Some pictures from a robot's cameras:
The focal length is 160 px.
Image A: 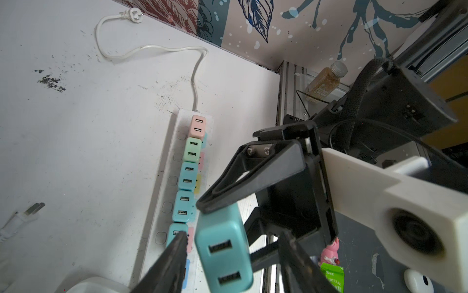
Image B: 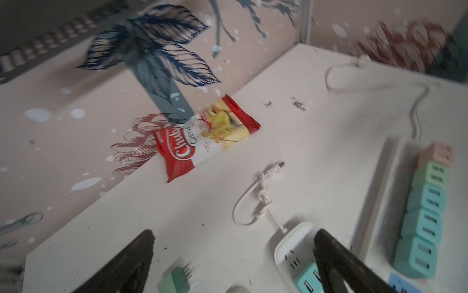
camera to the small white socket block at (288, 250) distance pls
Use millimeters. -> approx. 285 millimetres
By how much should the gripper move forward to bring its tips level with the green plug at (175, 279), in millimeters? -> approx. 106 millimetres
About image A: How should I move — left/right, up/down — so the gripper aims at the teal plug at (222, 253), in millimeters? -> 5 millimetres to the left, 0 millimetres down
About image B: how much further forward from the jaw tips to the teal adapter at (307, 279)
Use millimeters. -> approx. 60 millimetres
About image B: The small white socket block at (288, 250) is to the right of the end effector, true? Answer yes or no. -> yes
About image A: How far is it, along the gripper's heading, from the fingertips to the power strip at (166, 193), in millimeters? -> approx. 158 millimetres
